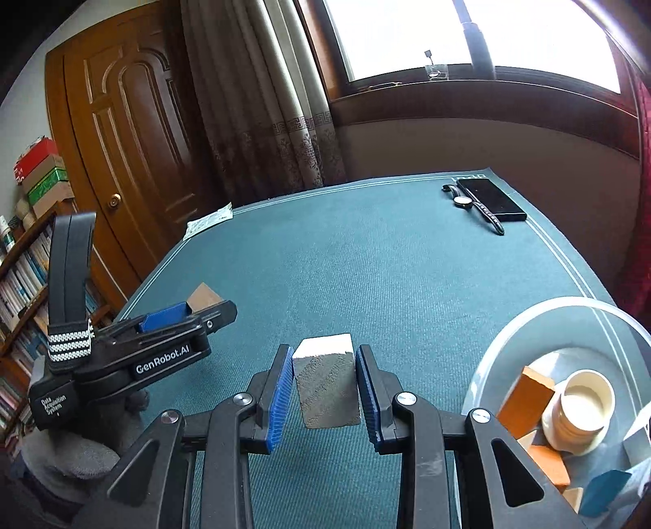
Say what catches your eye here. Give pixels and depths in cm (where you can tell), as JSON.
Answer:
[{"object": "wristwatch", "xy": [467, 203], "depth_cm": 33.9}, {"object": "black phone", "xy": [490, 200], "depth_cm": 32.8}, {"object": "cream cup", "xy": [584, 402]}, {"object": "clear plastic tub", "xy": [500, 337]}]

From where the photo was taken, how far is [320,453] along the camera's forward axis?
0.482ft

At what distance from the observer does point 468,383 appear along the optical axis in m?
0.156

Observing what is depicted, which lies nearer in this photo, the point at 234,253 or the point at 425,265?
the point at 425,265

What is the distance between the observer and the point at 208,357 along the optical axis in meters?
0.244

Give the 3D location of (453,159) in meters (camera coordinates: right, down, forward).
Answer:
(0.365, -0.371, 0.595)

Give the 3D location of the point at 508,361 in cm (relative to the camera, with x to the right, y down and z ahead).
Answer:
(13.1, 5.5, 14.1)

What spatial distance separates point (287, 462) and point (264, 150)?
1061mm

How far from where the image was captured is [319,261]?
32.9 cm

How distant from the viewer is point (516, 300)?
194mm

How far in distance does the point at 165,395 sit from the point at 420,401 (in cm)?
26.0

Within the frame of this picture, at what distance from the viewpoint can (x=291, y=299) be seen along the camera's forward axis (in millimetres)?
283

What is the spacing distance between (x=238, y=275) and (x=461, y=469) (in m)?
0.355

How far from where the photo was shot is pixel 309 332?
238 millimetres

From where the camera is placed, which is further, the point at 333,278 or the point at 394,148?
the point at 394,148

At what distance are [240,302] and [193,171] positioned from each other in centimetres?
112.1

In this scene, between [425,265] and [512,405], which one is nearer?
[512,405]

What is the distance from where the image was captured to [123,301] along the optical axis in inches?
36.35
